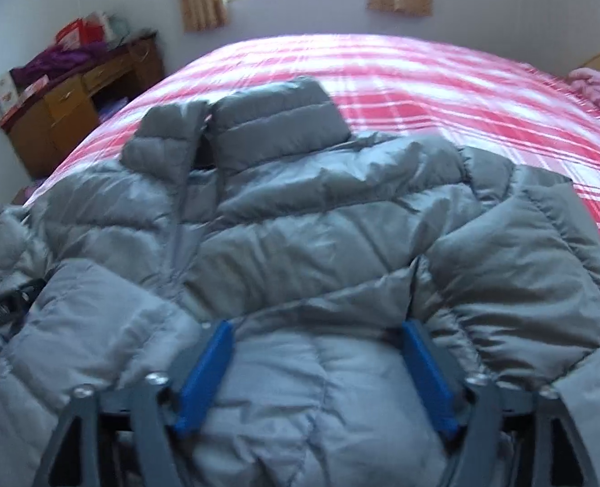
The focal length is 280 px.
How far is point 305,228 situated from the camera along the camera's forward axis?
0.132 meters

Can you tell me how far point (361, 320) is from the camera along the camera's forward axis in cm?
11.2

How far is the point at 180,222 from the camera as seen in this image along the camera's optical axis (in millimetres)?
170

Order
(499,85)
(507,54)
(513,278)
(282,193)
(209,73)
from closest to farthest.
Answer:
1. (513,278)
2. (282,193)
3. (499,85)
4. (209,73)
5. (507,54)

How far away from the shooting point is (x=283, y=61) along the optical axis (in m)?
0.501

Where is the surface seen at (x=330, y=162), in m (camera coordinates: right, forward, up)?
(0.018, 0.164, 0.050)

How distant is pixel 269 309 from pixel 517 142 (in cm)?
31.3

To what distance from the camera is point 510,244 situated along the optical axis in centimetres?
9.2

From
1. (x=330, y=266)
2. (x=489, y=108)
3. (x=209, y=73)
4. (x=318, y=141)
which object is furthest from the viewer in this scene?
(x=209, y=73)

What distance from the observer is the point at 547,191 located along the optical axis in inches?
3.98

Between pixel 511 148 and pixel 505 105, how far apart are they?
177 mm

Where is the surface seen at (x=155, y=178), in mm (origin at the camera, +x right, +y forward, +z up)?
(-108, 184, 49)

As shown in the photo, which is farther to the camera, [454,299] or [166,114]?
[166,114]

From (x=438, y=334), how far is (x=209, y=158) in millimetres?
186

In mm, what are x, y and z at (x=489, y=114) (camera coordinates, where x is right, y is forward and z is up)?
(246, 272, 172)

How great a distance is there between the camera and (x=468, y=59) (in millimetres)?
575

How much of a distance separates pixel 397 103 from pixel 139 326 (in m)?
0.328

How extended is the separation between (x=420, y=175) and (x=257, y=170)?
10.0 cm

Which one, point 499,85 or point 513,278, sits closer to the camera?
point 513,278

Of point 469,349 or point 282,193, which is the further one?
point 282,193

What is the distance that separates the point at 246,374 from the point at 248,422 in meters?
0.022

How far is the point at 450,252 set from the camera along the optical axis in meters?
0.106

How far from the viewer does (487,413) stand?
4.7cm
